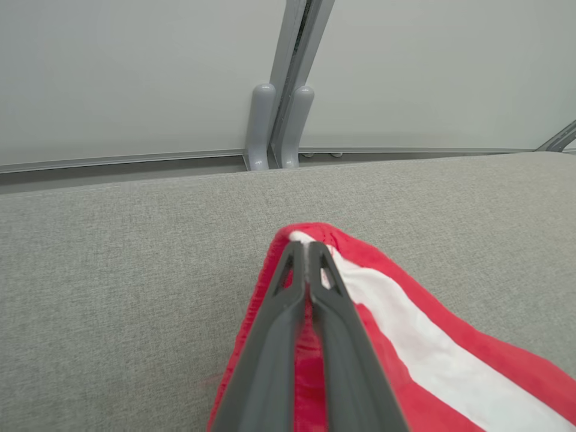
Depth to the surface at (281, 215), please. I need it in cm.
23.4 cm.
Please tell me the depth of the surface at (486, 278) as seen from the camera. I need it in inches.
9.4 in.
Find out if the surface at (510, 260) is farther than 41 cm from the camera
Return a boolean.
False
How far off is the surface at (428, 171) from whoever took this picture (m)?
0.312 m.
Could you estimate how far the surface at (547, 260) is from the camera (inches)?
10.6 in.
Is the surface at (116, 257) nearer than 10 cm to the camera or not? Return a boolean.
False
